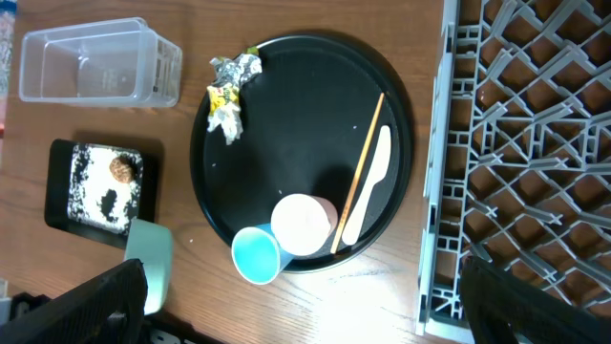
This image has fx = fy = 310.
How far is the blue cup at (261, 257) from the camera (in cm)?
40.8
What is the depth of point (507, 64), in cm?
38.0
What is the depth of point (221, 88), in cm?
50.5
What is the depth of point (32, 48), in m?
0.593
